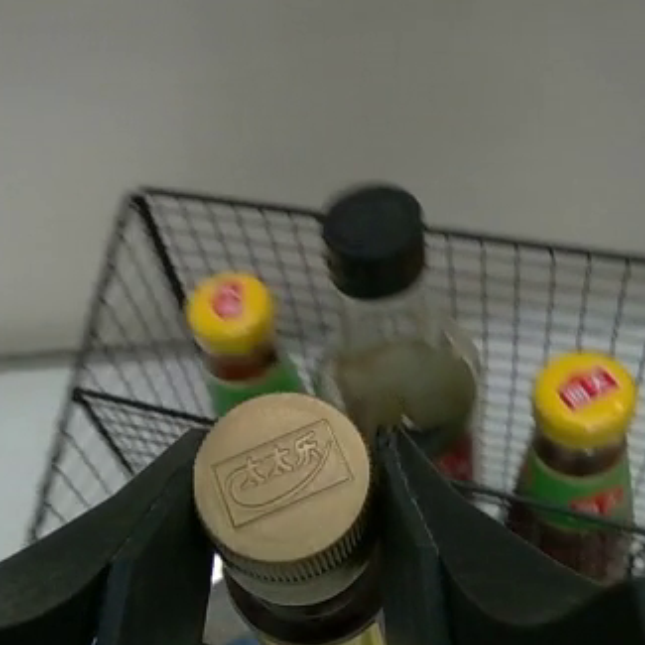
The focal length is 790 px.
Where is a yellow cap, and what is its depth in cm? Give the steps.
Location: (584, 391)
Edges: (534, 400), (634, 400)
Size in pixels = 634 - 534 = 100 px
Real size ≈ 3.1 cm
Distance = focal length * real size / size in pixels = 790 * 3.1 / 100 = 24.5 cm
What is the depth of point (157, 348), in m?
0.601
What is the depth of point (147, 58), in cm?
43.7
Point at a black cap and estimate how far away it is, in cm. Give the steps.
Location: (372, 227)
Edges: (366, 188), (384, 295)
Size in pixels = sqrt((384 - 366)^2 + (295 - 188)^2) = 109 px
Real size ≈ 3.3 cm
Distance = focal length * real size / size in pixels = 790 * 3.3 / 109 = 23.9 cm
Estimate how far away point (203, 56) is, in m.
0.435
